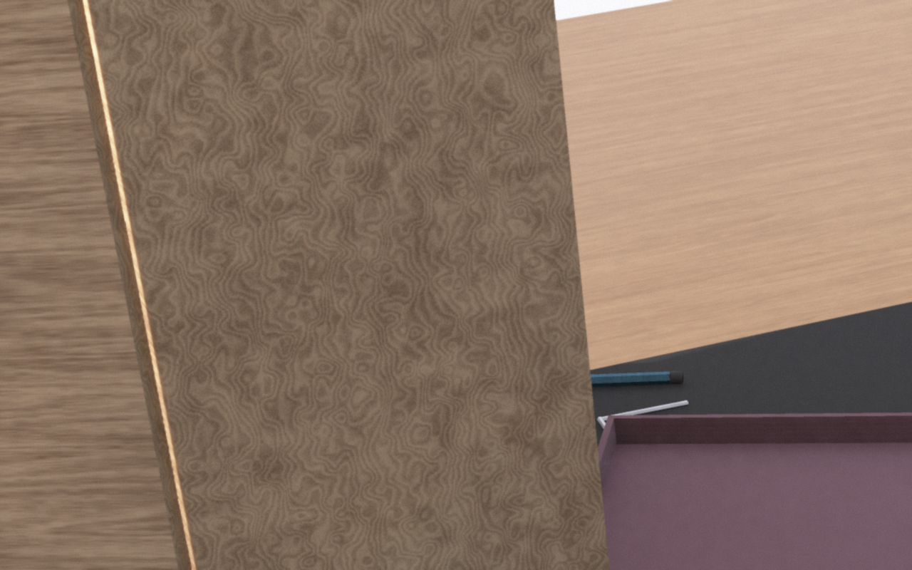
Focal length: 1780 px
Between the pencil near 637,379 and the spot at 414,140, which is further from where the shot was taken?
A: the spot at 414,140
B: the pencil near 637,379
B

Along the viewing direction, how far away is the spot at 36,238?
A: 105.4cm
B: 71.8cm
B

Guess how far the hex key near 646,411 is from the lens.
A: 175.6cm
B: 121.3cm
B

